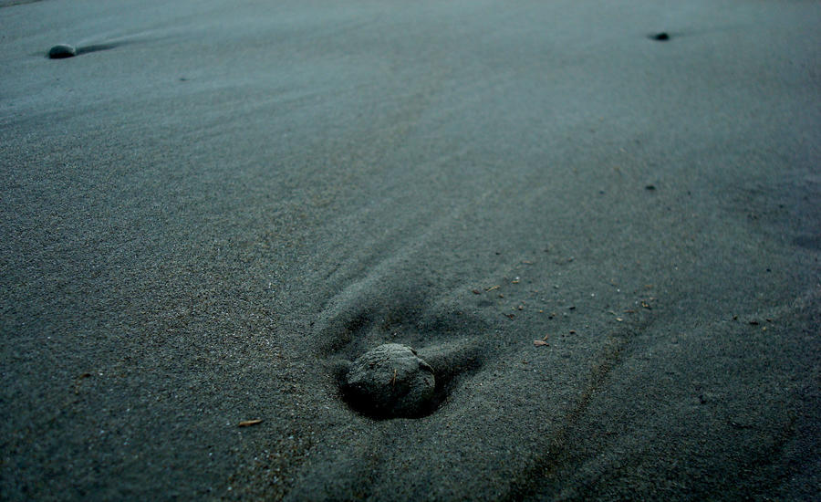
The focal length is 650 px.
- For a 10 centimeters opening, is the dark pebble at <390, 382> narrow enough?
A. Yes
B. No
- A. Yes
